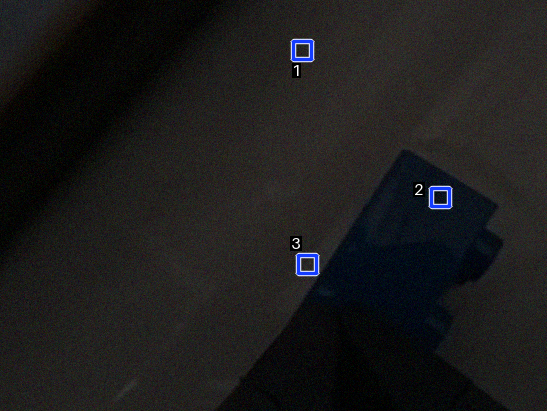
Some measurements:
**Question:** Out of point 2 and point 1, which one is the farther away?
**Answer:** Point 1.

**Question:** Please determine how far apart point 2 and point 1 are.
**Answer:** Roughly 2.3 inches.

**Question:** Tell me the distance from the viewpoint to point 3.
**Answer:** Roughly 5.6 inches.

